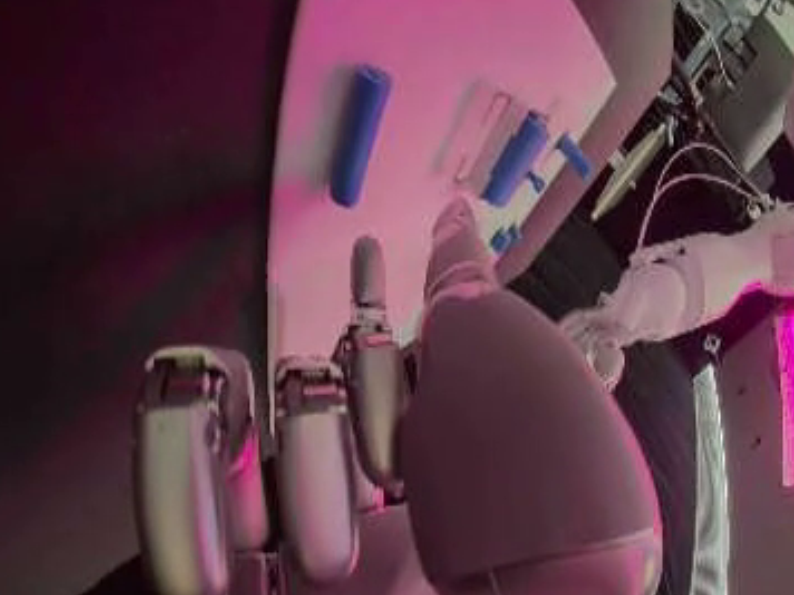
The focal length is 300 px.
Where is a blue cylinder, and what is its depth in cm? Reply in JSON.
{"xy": [371, 88], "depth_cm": 9.2}
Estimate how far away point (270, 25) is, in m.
0.07
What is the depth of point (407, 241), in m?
0.22
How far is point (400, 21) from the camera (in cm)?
9.3
